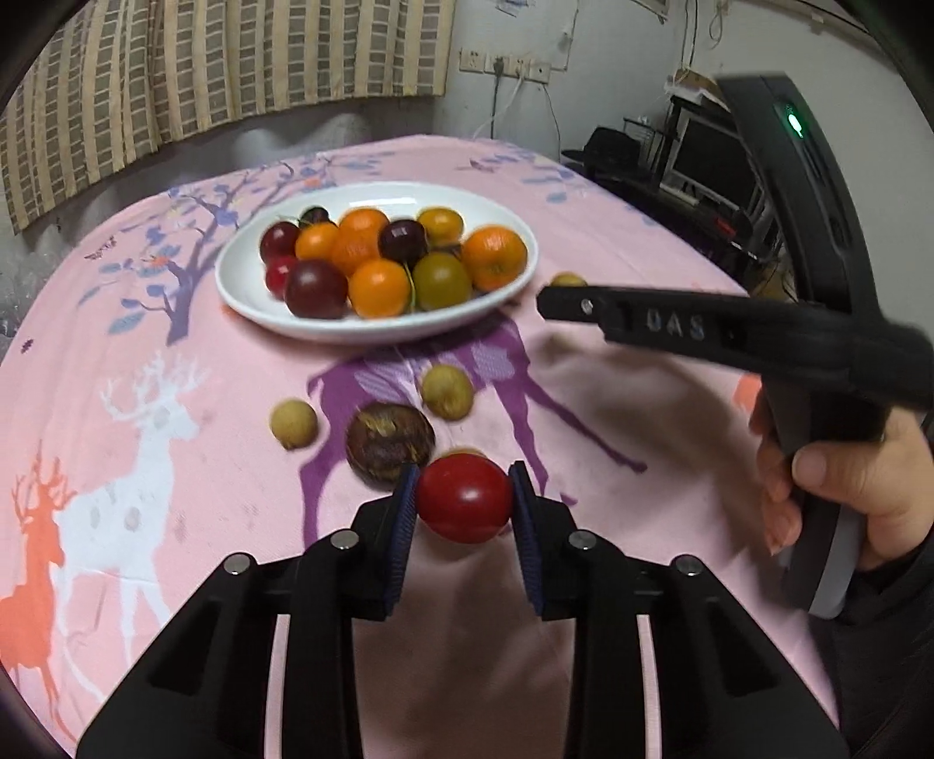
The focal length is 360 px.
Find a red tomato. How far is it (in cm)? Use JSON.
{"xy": [462, 494], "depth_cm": 10.2}
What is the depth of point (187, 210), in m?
0.35
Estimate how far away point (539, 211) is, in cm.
39.0
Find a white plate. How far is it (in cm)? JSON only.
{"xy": [238, 272], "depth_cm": 23.1}
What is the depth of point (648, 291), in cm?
9.1
